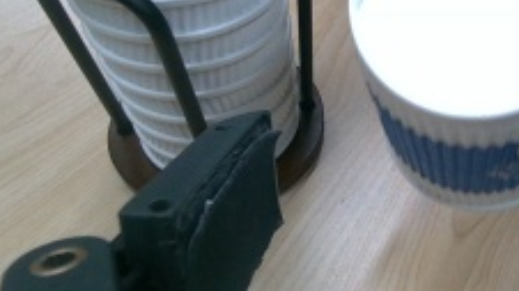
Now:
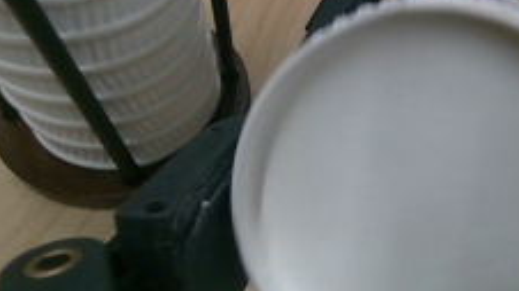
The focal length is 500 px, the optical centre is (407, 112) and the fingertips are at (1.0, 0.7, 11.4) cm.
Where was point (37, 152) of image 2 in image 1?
[144, 163]
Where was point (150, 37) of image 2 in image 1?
[251, 69]
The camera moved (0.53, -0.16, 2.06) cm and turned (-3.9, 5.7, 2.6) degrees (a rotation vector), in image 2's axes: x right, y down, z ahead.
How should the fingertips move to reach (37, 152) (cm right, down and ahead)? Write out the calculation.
In image 1: (144, 163)
Lens distortion: small
Corrected for the turn = (144, 163) rotated by (3.9, -5.7, -2.6) degrees = (81, 144)
Disparity in x = 81 - 37 = 44 px
Pixels from centre = 81 - 407 = -326 px
Depth = (focal length · move right - pixels from centre · move ahead) / disparity = (500 · 0.53 - (-326) · 2.06) / 44 = (265 - (-671.56)) / 44 = 936.56 / 44 = 21.3 cm
Right of the camera = (x - centre x) · depth / focal length = (37 - 407) · 21.3 / 500 = -15.8 cm
Down from the camera = (y - centre y) · depth / focal length = (152 - 112) · 21.3 / 500 = 1.7 cm
Offset = (right, down, depth) - fingertips = (-15.8, 1.7, 21.3) - (1.0, 0.7, 11.4) = (-16.8, 1.0, 9.9) cm
Between the fingers? no
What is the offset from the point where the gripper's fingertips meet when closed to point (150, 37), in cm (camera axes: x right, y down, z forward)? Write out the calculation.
In image 1: (251, 69)
Lens distortion: small
Corrected for the turn = (251, 69) rotated by (3.9, -5.7, -2.6) degrees = (190, 41)
Disparity in x = 190 - 150 = 40 px
Pixels from centre = 190 - 407 = -217 px
Depth = (focal length · move right - pixels from centre · move ahead) / disparity = (500 · 0.53 - (-217) · 2.06) / 40 = (265 - (-447.02)) / 40 = 712.02 / 40 = 17.8 cm
Right of the camera = (x - centre x) · depth / focal length = (150 - 407) · 17.8 / 500 = -9.1 cm
Down from the camera = (y - centre y) · depth / focal length = (37 - 112) · 17.8 / 500 = -2.7 cm
Offset = (right, down, depth) - fingertips = (-9.1, -2.7, 17.8) - (1.0, 0.7, 11.4) = (-10.1, -3.4, 6.4) cm
Between the fingers? no
